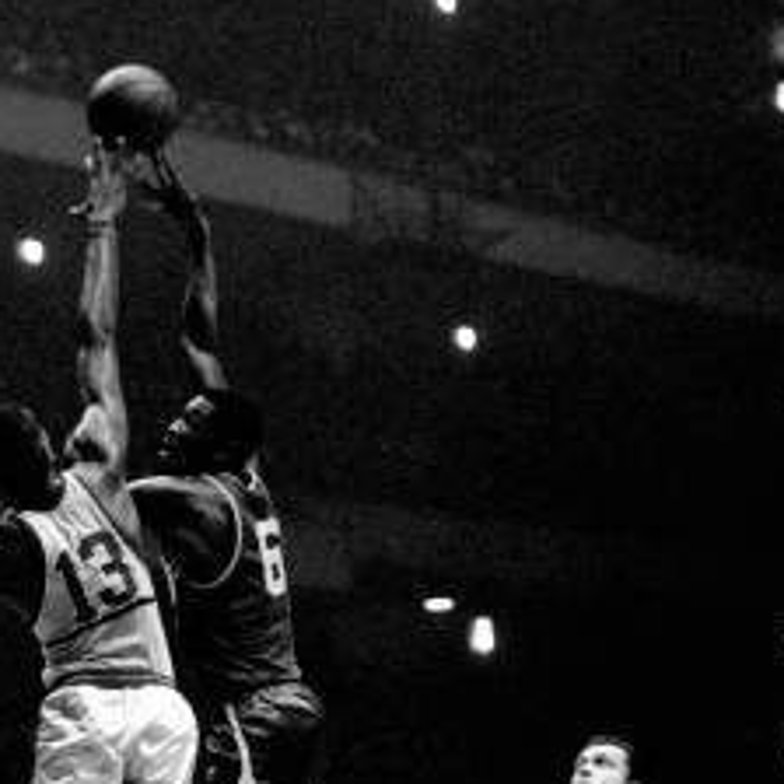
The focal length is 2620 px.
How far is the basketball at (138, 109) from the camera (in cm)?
655.5
